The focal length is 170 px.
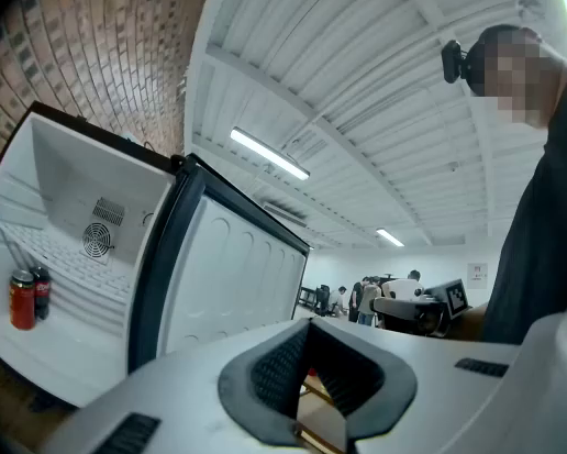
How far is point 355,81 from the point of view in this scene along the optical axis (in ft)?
3.867

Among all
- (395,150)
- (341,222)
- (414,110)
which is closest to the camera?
(414,110)

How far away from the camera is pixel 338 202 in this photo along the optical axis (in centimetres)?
365.3

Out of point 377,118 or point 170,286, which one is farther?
point 377,118

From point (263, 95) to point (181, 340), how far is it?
234.8 centimetres

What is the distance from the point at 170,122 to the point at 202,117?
3.302ft

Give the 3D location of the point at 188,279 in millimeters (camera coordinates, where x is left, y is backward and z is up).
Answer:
(134, -213, -72)

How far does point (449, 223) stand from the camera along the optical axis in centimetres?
264.8

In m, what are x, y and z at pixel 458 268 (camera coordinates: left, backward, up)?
(-4.186, -2.624, -1.001)

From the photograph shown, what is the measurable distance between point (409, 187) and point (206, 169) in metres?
3.148

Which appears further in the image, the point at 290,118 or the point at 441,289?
the point at 290,118

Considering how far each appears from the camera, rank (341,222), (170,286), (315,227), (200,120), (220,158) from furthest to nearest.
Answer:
(315,227)
(341,222)
(220,158)
(200,120)
(170,286)

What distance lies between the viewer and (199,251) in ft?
0.747

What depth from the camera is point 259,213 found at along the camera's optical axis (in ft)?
1.038

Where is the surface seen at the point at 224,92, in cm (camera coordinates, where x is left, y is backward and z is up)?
(81.1, -180.6, 173.9)

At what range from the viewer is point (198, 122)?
96.64 inches

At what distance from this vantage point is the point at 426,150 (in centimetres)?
156.4

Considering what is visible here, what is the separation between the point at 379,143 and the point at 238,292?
2.377 m

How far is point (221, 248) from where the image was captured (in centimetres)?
26.2

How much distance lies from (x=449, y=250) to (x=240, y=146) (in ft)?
17.746

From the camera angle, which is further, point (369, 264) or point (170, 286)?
point (369, 264)

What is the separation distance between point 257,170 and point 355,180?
192.9 cm

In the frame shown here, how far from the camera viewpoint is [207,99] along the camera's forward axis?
1955 mm
